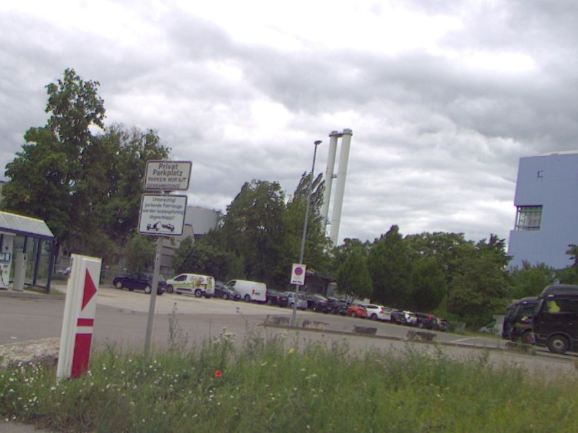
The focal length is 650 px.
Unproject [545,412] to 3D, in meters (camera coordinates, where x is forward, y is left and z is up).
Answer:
(7.40, -2.65, -2.02)

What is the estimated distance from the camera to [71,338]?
250 inches

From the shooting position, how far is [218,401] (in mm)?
5593

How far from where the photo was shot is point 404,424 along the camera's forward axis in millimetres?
4708

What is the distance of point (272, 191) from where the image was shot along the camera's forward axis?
71.7 metres

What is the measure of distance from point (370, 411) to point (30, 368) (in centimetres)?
340

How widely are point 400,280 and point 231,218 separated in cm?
2177

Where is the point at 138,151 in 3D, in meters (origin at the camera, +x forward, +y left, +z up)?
(69.81, 16.14, 6.82)

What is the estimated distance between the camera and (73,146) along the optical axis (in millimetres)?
46600

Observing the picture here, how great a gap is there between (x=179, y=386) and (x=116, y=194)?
6967 cm

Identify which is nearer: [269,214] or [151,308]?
[151,308]

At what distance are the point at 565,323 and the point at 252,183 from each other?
3915cm

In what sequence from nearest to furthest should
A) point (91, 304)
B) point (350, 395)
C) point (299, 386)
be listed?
point (299, 386)
point (350, 395)
point (91, 304)

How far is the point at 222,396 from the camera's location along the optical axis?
537 centimetres

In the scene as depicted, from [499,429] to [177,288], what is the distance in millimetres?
48595

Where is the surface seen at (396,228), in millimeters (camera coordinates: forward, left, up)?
(84184, -12700, -1627)

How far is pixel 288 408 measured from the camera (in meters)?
5.38

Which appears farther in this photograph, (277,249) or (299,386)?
(277,249)

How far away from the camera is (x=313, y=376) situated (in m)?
6.35

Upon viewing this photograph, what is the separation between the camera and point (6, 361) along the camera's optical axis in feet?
20.6

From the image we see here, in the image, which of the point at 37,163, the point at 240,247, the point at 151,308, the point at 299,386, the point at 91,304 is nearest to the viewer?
the point at 299,386

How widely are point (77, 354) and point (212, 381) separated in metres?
1.47
